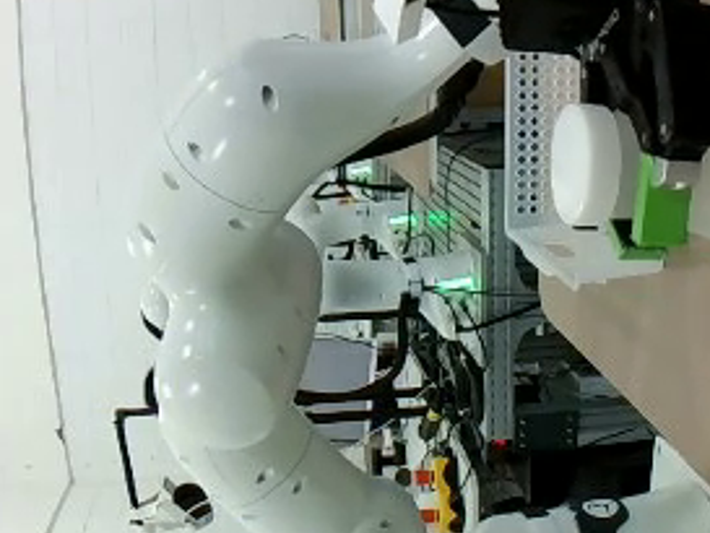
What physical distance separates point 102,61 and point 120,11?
0.872 feet

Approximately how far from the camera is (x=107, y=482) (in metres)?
4.946

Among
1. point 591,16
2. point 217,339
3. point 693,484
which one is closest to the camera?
point 591,16

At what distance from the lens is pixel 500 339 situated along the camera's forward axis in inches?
76.15

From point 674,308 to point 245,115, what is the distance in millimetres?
351

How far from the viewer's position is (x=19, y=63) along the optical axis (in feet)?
14.822

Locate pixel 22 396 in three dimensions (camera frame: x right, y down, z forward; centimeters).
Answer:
(-181.9, 68.3, 488.3)

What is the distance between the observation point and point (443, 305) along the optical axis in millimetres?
1981

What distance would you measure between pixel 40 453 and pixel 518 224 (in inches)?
183.17

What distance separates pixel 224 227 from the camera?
0.599 m

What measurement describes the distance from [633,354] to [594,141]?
424 millimetres

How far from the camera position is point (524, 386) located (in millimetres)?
2088

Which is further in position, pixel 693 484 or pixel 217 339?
pixel 693 484

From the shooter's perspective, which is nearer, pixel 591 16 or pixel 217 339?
pixel 591 16

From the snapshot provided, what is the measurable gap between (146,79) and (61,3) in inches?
23.38

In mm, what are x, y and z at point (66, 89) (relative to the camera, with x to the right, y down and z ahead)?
(-1463, -912, 4590)

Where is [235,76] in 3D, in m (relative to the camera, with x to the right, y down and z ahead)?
(-0.073, -0.117, 0.568)

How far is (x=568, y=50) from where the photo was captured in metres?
0.427

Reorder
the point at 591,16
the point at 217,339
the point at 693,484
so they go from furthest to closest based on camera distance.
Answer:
1. the point at 693,484
2. the point at 217,339
3. the point at 591,16

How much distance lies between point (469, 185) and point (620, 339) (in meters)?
1.250

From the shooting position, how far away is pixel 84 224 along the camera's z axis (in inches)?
187.25

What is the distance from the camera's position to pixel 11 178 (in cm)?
463.6
